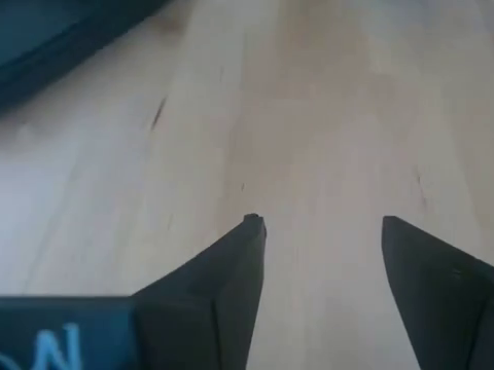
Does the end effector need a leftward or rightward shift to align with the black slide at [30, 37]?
left
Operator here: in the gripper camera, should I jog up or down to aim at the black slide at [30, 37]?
up
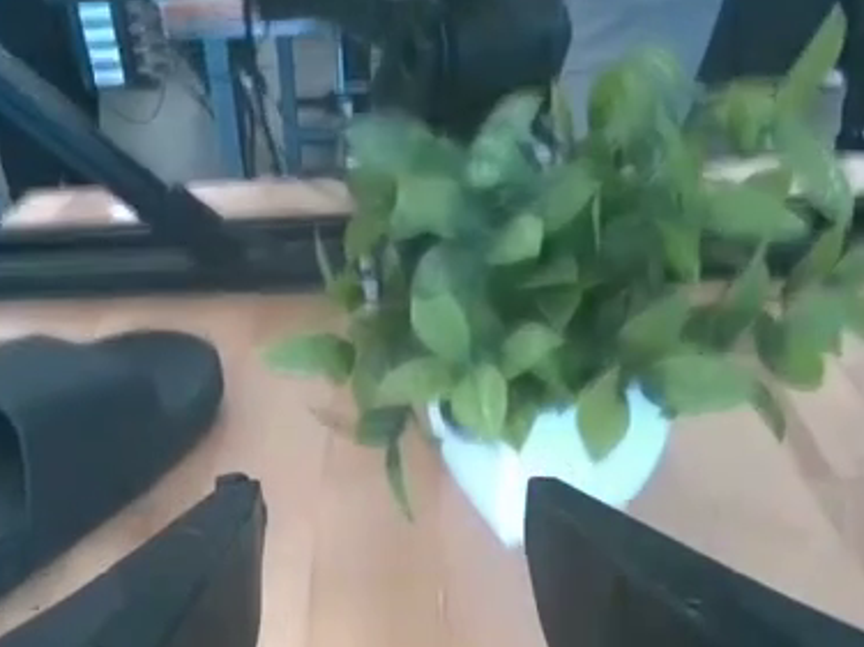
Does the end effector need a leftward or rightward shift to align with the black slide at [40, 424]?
left
